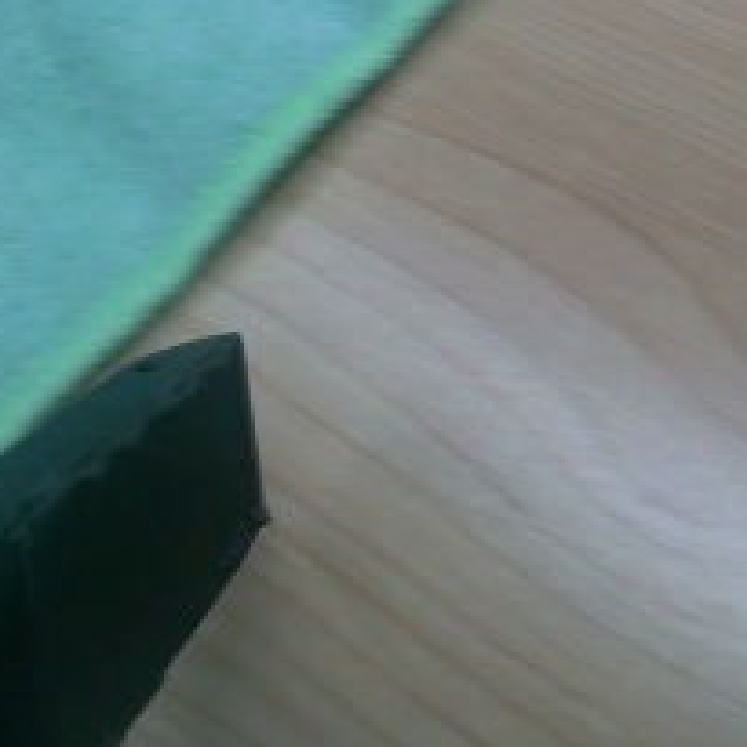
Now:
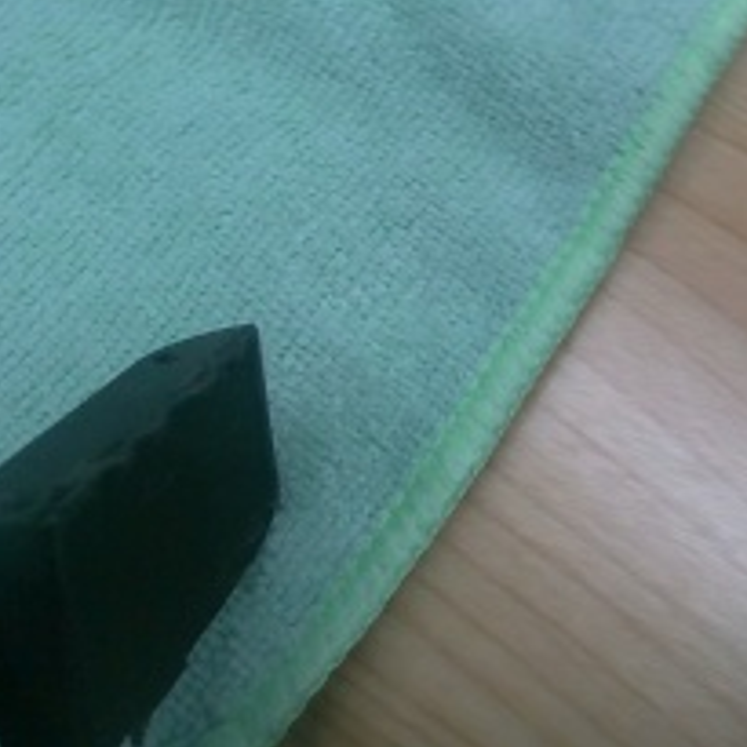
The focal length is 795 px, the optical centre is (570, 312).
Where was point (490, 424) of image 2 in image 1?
hidden
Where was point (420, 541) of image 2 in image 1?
hidden
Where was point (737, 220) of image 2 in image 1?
[479, 218]
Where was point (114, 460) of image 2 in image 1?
on the gripper
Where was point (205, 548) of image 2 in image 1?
on the gripper
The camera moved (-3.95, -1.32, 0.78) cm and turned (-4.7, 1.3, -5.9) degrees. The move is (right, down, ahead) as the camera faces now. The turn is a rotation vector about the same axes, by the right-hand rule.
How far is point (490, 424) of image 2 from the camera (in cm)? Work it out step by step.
Same point in image 1: hidden, so can't triangulate
Estimated depth ≈ 10.3 cm
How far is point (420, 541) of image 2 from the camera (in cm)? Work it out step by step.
Same point in image 1: hidden, so can't triangulate
Estimated depth ≈ 9.7 cm
